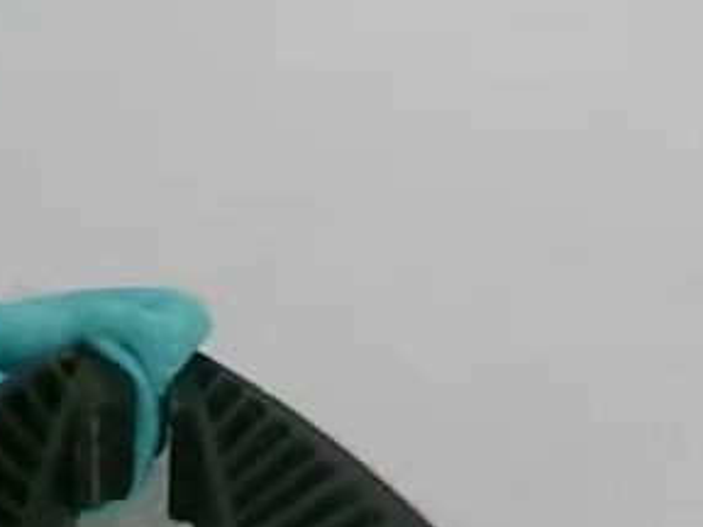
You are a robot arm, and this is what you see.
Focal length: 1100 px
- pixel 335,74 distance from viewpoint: 0.348 m
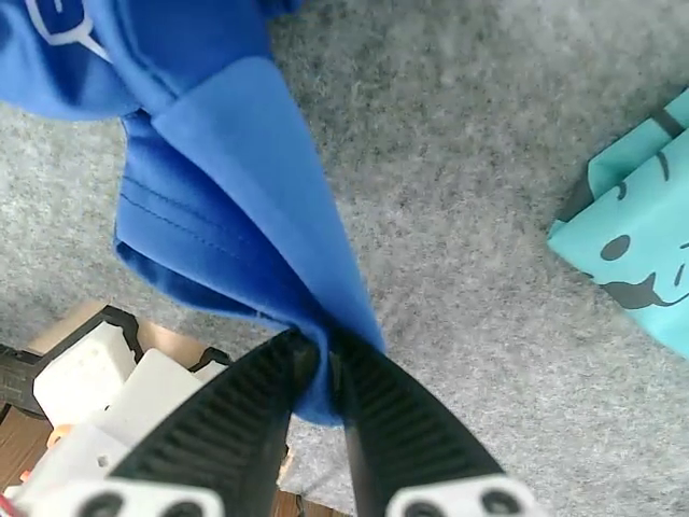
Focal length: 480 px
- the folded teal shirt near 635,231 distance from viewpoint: 0.170 m
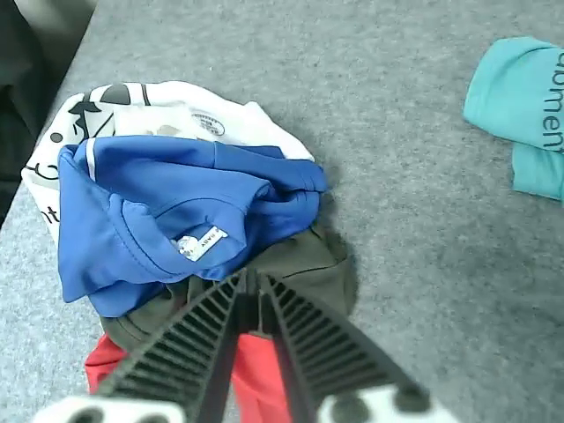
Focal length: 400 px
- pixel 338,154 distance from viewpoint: 0.370 m
